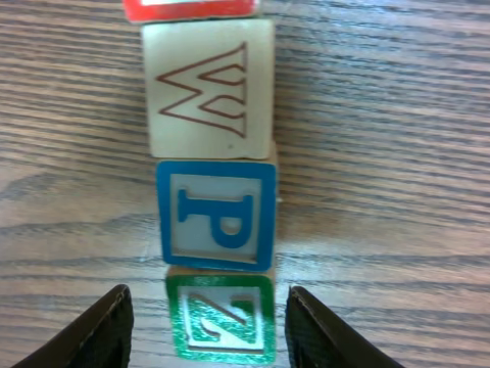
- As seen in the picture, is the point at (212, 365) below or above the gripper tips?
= below
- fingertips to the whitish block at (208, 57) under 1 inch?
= nope
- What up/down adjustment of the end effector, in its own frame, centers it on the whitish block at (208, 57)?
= 6.6 cm up
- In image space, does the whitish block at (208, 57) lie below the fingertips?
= nope
